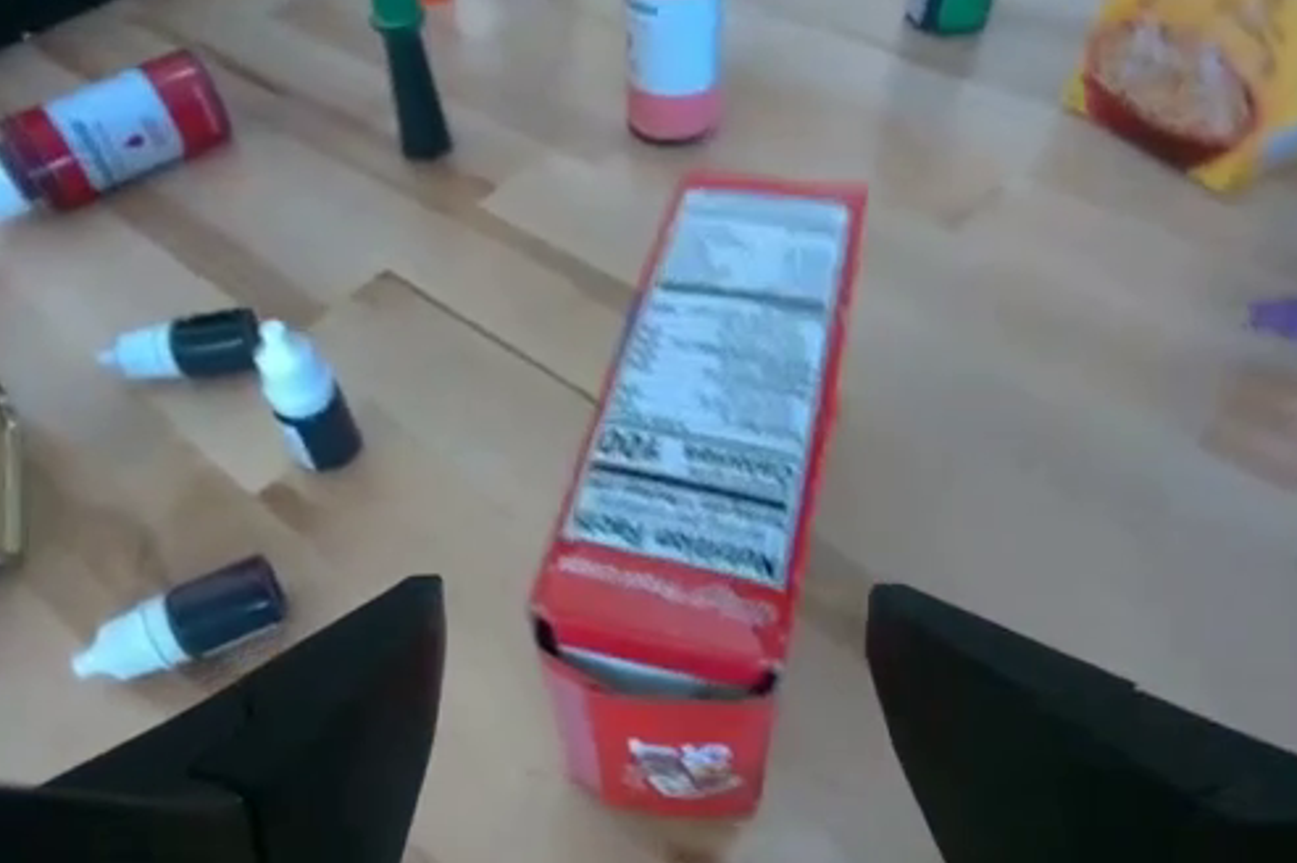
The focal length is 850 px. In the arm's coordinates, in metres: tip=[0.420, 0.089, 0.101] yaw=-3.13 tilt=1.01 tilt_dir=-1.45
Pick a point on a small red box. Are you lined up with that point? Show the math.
Small red box: pixel (693, 459)
Going straight down, the gripper lands at: (677, 702)
Offset right in the picture ≈ 0.006 m
Offset up in the picture ≈ 0.039 m
Picture right, in the arm's axes = (cos(yaw), sin(yaw)) = (cos(-3.13), sin(-3.13)) = (-1.000, -0.012)
Picture up, in the arm's axes = (-sin(yaw), cos(yaw)) = (0.012, -1.000)
Move = offset right · picture right + offset up · picture up = 0.006 · (-1.000, -0.012) + 0.039 · (0.012, -1.000) = (-0.006, -0.039) m
New position = tip + move = (0.420, 0.089) + (-0.006, -0.039) = (0.414, 0.050) m
Length of the move = √((-0.006)² + (-0.039)²) = 0.039 m
Lined up (within 0.02 m)? 0.039 ≥ 0.02, so no
